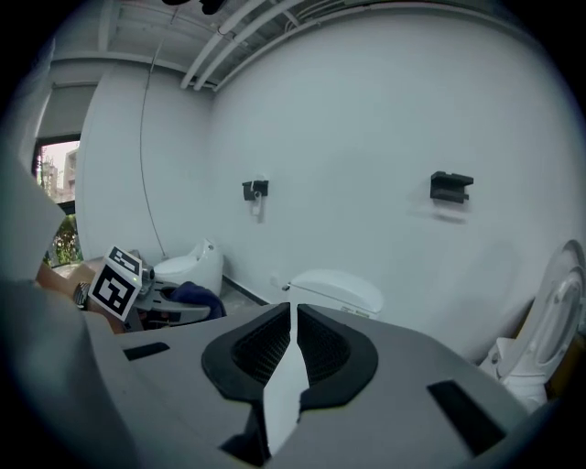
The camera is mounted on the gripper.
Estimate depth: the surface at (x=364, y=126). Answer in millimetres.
About 538 millimetres from the camera.

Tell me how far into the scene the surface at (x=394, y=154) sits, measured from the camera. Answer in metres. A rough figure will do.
About 0.50 metres.

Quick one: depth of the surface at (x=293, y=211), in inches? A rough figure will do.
About 34 inches from the camera.

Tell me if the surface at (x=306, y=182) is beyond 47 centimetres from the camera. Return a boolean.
true

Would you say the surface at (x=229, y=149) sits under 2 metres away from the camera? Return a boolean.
true

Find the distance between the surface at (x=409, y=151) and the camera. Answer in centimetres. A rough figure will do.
I'd say 46 centimetres.

